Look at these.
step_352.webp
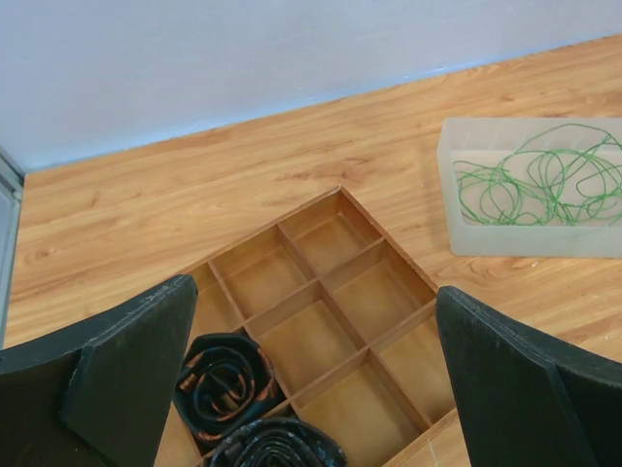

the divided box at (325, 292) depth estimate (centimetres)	43.2
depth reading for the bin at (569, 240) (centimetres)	44.0
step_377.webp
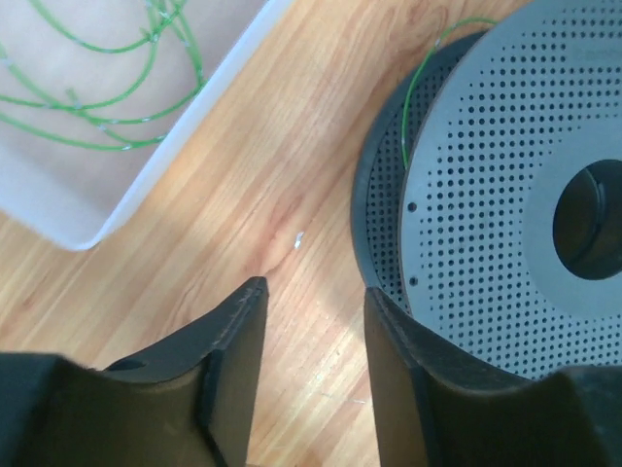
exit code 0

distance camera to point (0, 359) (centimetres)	3.5
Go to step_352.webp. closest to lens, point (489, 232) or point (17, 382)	point (17, 382)
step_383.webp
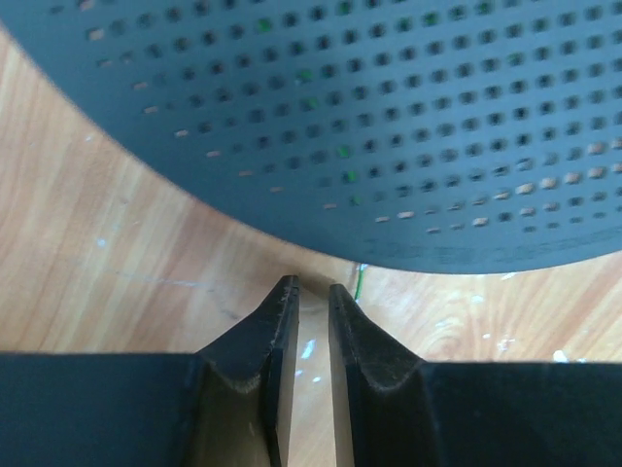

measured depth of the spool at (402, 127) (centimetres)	7.5
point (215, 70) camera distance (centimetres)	7.1
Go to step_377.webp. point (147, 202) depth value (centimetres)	20.6
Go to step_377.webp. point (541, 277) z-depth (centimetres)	18.1
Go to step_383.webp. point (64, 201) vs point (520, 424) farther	point (64, 201)
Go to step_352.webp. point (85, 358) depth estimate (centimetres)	8.1
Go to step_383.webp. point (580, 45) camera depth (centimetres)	7.2
